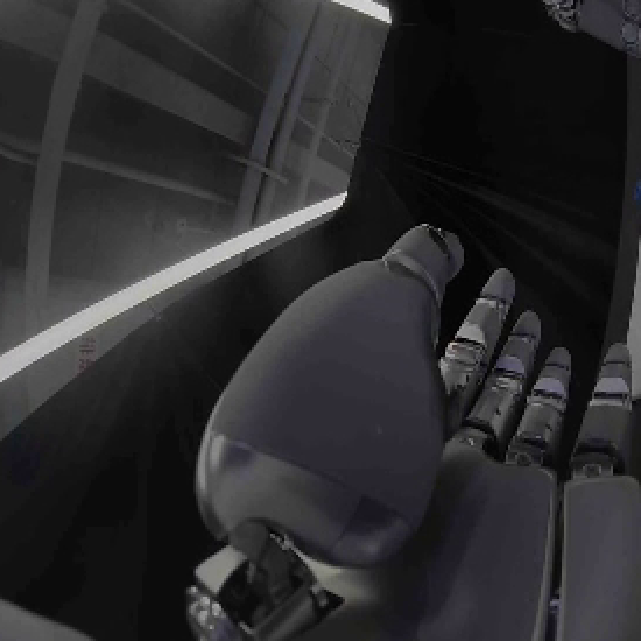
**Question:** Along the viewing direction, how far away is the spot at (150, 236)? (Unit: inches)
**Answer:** 85.5 inches

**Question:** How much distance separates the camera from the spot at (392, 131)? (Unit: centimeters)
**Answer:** 141.8 centimeters

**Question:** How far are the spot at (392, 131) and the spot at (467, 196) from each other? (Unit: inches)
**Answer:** 20.8 inches

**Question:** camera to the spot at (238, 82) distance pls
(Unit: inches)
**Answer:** 84.7 inches

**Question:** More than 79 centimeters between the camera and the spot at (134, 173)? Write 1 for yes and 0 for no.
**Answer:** 1

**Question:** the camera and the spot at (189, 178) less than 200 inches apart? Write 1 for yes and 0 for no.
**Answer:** 1

